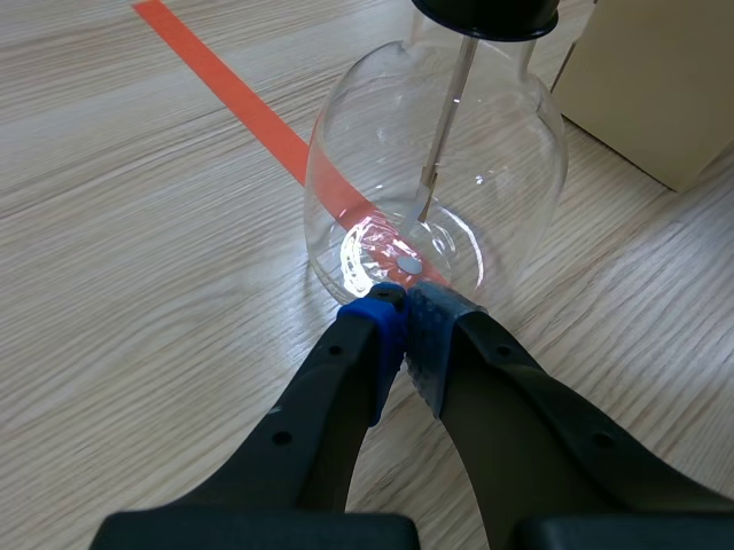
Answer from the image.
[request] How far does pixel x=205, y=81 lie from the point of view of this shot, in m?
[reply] Around 0.270 m.
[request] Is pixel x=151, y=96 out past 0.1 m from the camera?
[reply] Yes.
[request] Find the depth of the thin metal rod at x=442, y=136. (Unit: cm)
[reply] Around 12.5 cm.
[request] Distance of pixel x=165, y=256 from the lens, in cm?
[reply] Around 19.9 cm.
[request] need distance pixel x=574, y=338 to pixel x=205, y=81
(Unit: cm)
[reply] Around 24.9 cm.
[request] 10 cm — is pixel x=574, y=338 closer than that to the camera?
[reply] No.
